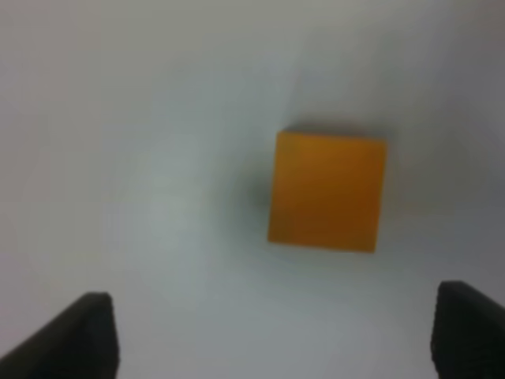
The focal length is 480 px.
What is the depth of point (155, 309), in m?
0.218
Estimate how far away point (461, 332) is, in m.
0.104
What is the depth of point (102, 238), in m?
0.218
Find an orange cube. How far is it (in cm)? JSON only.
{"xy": [327, 192], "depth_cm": 17.4}
